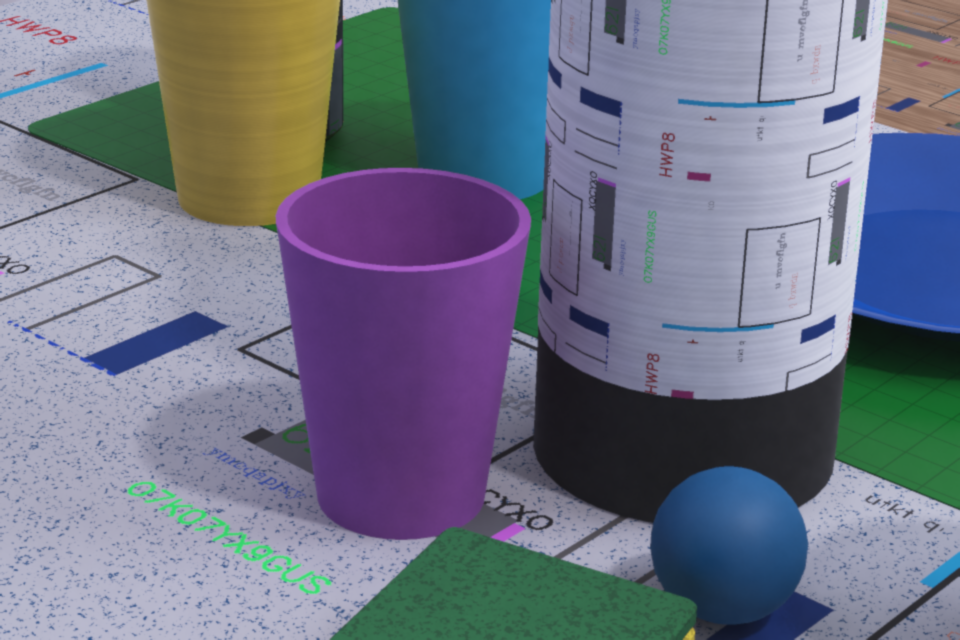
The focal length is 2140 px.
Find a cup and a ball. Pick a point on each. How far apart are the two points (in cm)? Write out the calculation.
Cup: at (402, 340), depth ≈ 54.3 cm
Ball: at (729, 544), depth ≈ 52.4 cm
Difference in the image plane ≈ 9.5 cm
Depth difference = 54.3 - 52.4 = 1.9 cm
Distance = √(difference in the image plane² + depth difference²) = √(9.5² + 1.9²) = 9.7 cm
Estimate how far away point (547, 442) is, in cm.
60.6
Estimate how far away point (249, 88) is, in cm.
73.0
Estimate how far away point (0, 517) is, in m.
0.584
